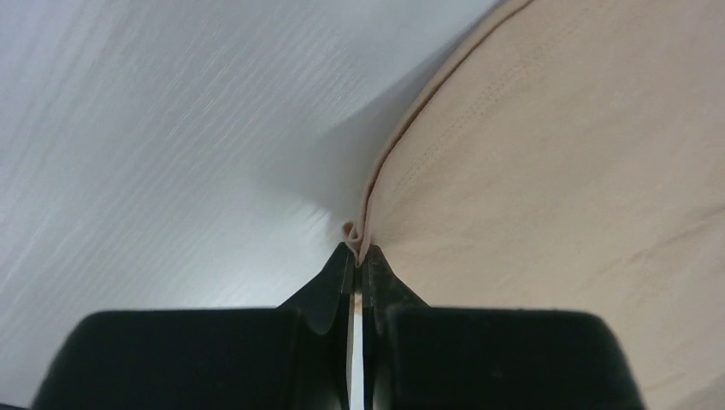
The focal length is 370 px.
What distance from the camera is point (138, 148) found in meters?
0.132

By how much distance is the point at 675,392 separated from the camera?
0.961ft

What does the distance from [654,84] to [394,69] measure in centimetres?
11.7

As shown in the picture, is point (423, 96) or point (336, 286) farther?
point (423, 96)

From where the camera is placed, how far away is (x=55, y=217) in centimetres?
13.8

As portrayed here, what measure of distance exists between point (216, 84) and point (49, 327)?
0.444ft

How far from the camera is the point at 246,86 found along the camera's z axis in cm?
12.9

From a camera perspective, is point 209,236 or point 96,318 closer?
point 96,318

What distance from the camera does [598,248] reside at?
0.656ft

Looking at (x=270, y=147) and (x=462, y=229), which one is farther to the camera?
(x=462, y=229)

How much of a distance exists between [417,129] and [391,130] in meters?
0.011

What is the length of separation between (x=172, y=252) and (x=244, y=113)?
70 millimetres

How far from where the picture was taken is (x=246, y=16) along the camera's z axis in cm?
11.8

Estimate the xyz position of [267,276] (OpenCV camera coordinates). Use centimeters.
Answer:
(-4.5, 3.3, 17.4)

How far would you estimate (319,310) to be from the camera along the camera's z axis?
0.080 meters

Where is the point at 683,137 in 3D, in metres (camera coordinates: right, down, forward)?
(0.155, -0.033, 0.176)

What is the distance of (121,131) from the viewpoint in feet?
0.418
